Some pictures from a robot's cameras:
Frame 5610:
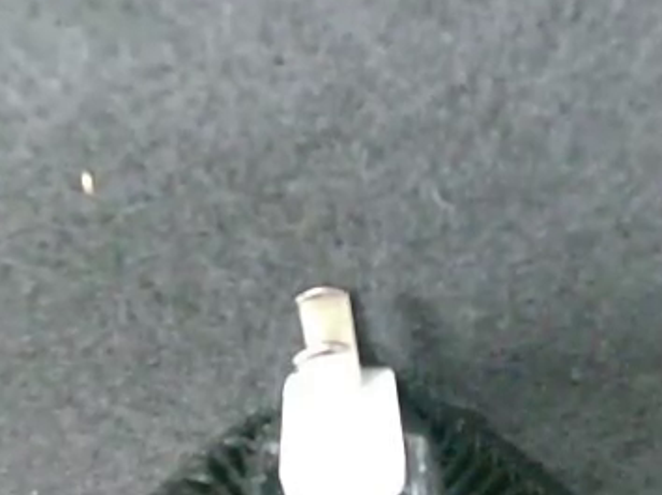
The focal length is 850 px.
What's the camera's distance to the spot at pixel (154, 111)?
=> Around 4.8 in
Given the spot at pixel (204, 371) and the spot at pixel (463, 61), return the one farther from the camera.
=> The spot at pixel (204, 371)
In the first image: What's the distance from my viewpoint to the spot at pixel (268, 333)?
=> Around 5.4 in
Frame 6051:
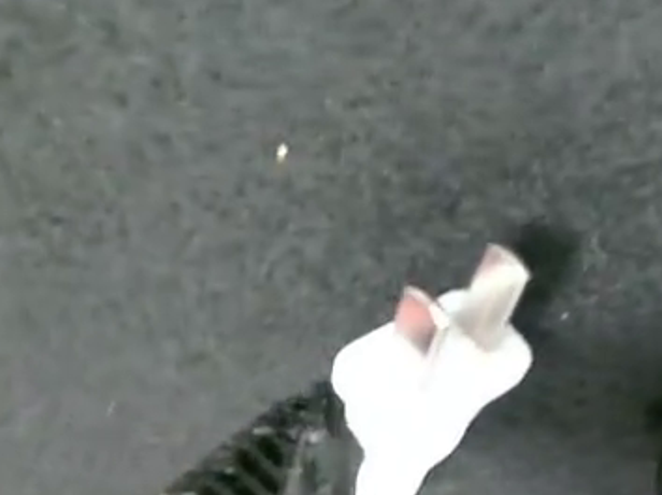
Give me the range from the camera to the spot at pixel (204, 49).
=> Around 4.8 in
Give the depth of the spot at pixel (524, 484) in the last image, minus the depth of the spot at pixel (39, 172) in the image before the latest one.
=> 0.9 in
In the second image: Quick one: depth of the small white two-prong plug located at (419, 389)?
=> Around 4.7 in
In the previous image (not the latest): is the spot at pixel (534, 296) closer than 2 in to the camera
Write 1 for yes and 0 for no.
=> 0
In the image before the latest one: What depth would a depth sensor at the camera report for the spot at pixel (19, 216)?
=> Around 5.2 in
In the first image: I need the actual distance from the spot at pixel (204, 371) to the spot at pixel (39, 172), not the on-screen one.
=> Around 1.5 in
